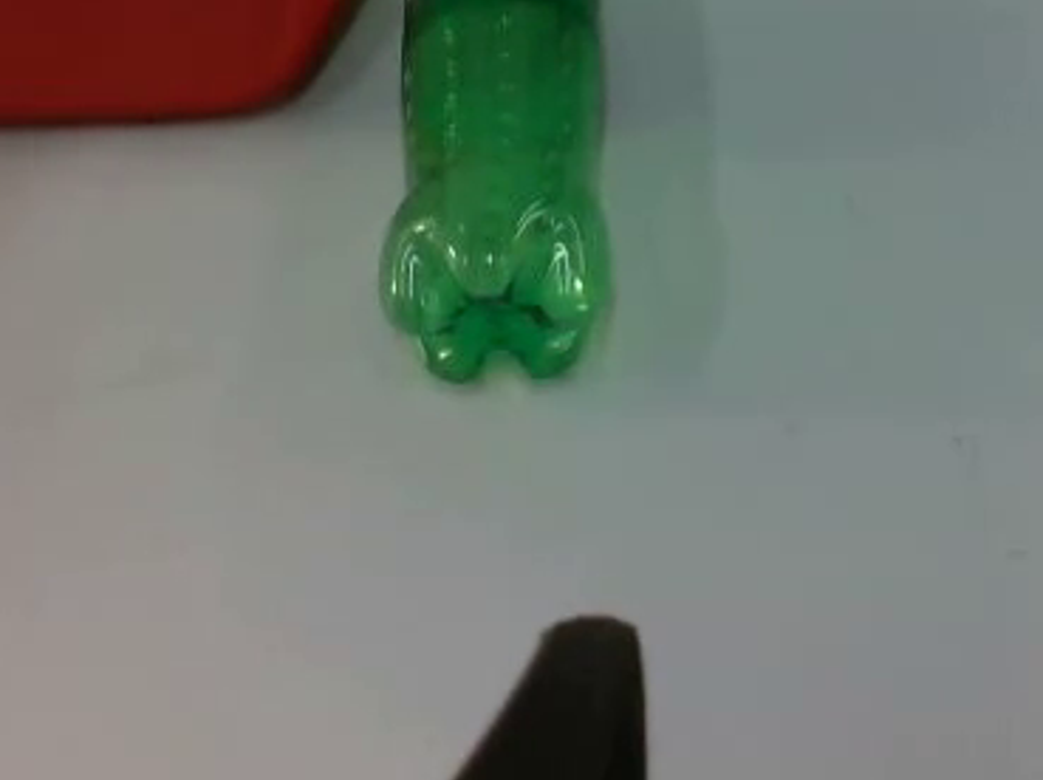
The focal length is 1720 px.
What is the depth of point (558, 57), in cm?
49.0
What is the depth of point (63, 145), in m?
0.545
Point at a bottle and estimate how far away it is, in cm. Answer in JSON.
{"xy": [496, 264], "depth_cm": 44.8}
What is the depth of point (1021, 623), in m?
0.428
